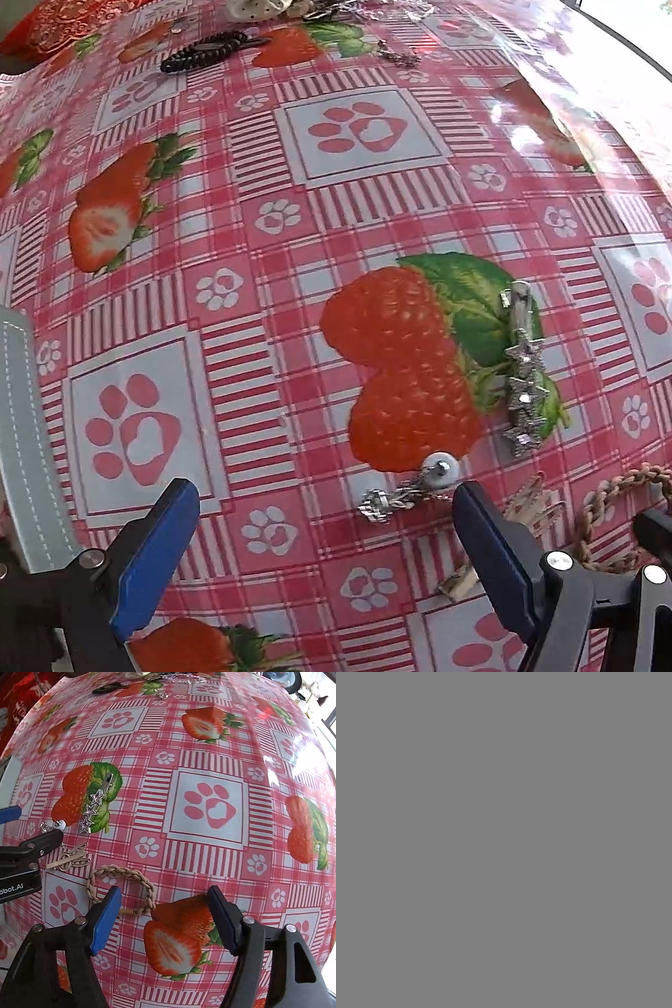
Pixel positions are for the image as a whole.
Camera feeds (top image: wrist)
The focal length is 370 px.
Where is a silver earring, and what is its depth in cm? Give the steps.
Pixel: (410, 490)
Edge pixels: (367, 518), (459, 465)
Span in pixels = sqrt((459 - 367)^2 + (518 - 465)^2) = 106 px
True span: about 3.6 cm
Depth = focal length * true span / span in pixels = 370 * 3.6 / 106 = 12.6 cm
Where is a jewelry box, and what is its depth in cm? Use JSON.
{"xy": [15, 430], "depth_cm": 11.5}
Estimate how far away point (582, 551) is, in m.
0.106
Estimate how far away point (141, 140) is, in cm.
16.8
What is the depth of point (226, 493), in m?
0.127
